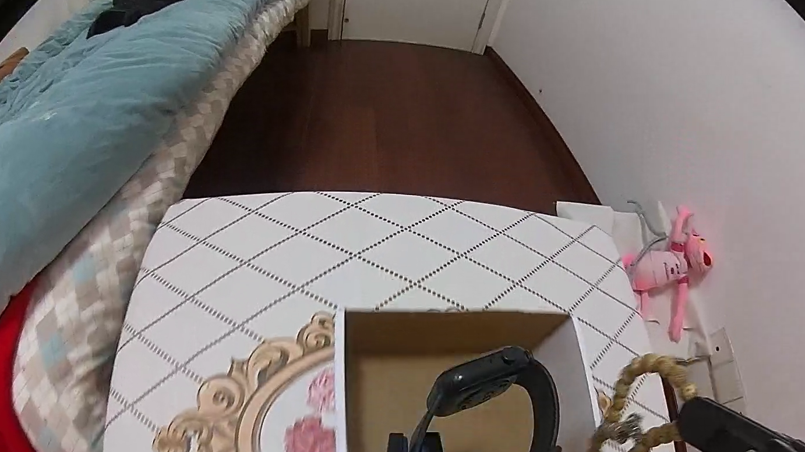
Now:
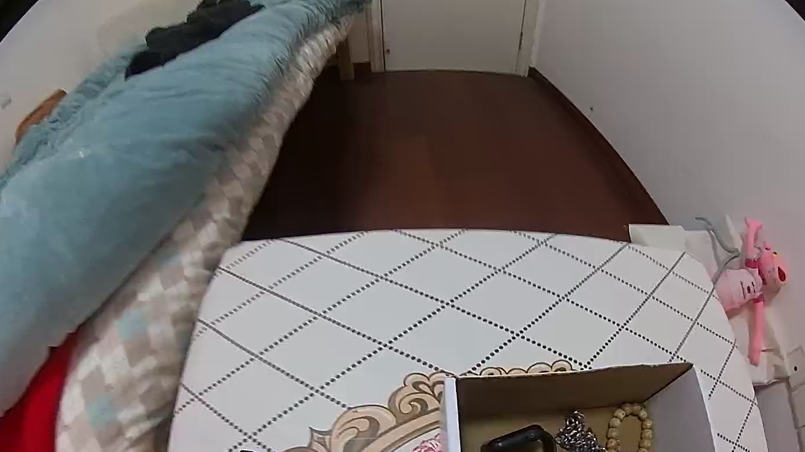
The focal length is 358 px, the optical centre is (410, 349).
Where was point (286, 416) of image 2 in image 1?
[212, 348]
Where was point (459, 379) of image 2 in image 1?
[347, 312]
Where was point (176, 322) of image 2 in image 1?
[120, 271]
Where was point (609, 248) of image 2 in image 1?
[515, 216]
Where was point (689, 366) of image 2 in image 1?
[566, 315]
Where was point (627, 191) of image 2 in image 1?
[565, 172]
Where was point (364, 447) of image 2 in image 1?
[275, 374]
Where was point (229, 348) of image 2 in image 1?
[167, 292]
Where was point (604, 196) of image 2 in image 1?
[540, 174]
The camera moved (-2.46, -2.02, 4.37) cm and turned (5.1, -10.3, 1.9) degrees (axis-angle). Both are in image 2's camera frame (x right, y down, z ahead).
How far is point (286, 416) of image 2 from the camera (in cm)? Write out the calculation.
Same point in image 1: (212, 348)
Lens distortion: too large to triangulate
Depth by eye ≈ 24.8 cm
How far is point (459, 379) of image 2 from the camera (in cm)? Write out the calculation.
Same point in image 1: (347, 312)
Lens distortion: small
With the camera's turn undone = (347, 312) rotated by (-5.1, 10.3, -1.9) degrees = (412, 345)
Shift in x = 412 - 459 = -47 px
Pixels from centre = 412 - 410 = 2 px
Depth = (focal length * move right - pixels from centre * move ahead) / shift = (358 * (-2.46) - 2 * 4.37) / (-47) = (-880.68 - 8.74) / (-47) = -889.42 / (-47) = 18.9 cm
